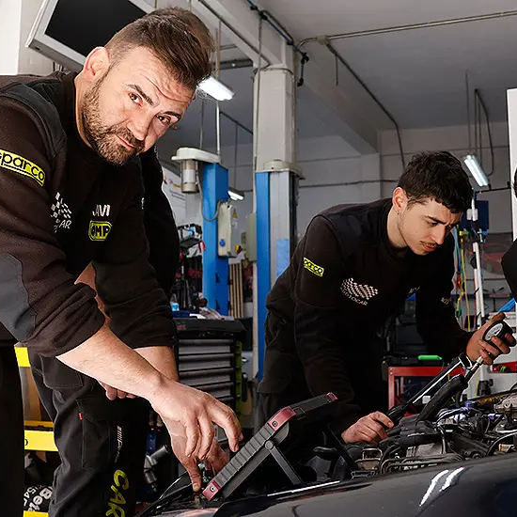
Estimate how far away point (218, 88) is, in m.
5.941
